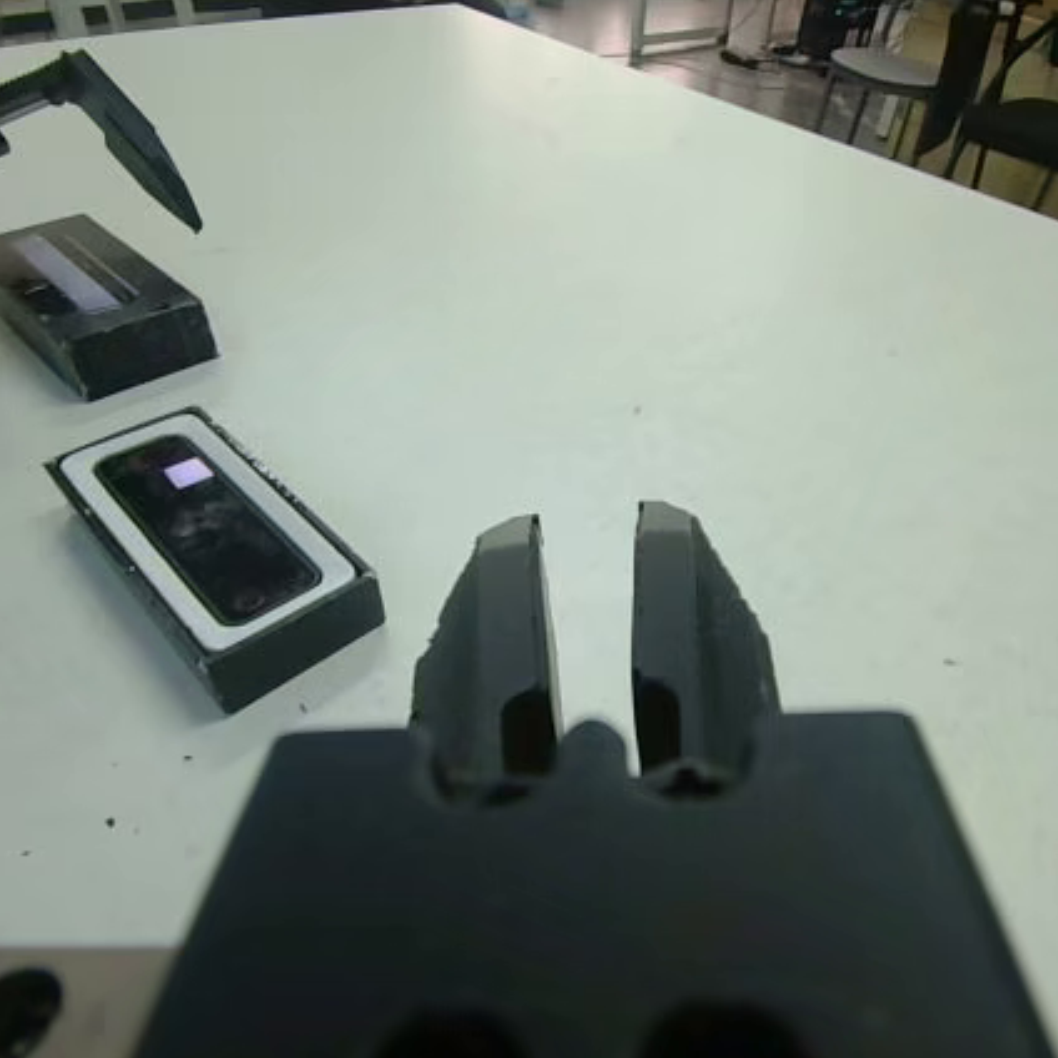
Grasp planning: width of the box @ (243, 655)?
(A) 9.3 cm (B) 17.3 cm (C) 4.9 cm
(C) 4.9 cm
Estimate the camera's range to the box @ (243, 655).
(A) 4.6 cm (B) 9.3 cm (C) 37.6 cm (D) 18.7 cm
(D) 18.7 cm
